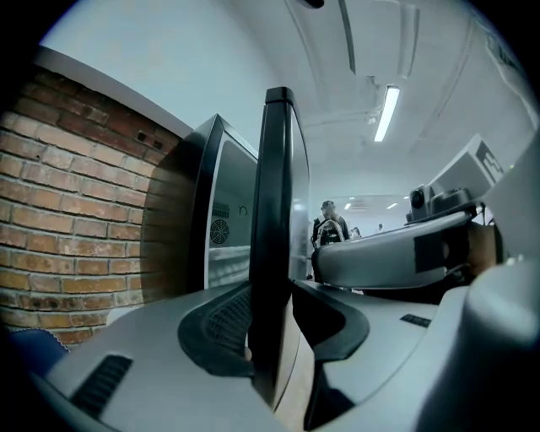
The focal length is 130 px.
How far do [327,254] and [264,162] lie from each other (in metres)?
0.09

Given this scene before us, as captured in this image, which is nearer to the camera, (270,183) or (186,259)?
(270,183)

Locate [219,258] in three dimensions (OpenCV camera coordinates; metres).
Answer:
(-0.178, 0.140, 0.404)

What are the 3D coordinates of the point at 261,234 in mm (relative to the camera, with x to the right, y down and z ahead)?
(-8, 13, 101)

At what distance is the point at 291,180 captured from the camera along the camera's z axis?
0.11 metres

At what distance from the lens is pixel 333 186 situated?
122.57 inches

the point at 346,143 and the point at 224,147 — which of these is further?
the point at 346,143

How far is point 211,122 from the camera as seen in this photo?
15.4cm

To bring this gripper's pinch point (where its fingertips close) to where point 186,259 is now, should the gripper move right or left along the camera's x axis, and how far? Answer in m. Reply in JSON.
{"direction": "left", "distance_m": 0.109}

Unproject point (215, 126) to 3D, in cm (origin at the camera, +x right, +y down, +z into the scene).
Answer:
(-8.3, -13.4, 15.4)

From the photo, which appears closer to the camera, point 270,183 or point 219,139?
point 270,183

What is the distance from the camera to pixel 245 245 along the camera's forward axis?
52.9cm

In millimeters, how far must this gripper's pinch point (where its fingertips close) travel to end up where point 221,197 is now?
372

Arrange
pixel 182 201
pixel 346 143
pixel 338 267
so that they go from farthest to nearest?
pixel 346 143 > pixel 182 201 > pixel 338 267

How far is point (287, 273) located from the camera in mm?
97

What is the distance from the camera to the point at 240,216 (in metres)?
0.51

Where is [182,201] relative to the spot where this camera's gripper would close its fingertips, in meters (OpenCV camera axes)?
(-0.131, -0.076, 0.044)

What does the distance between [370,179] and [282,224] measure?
3.69 m

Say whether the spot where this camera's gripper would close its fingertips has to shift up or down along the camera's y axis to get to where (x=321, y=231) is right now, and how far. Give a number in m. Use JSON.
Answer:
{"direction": "down", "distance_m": 0.108}

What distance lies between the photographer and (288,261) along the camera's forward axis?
0.321ft

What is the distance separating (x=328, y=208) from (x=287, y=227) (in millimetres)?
1631

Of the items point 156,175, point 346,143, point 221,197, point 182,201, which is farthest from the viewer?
point 346,143

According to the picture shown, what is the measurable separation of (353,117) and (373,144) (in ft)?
3.24

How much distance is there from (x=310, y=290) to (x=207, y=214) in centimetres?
14.0

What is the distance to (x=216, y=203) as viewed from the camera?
15.44 inches

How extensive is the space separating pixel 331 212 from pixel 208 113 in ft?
5.06

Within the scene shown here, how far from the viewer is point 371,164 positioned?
8.404ft
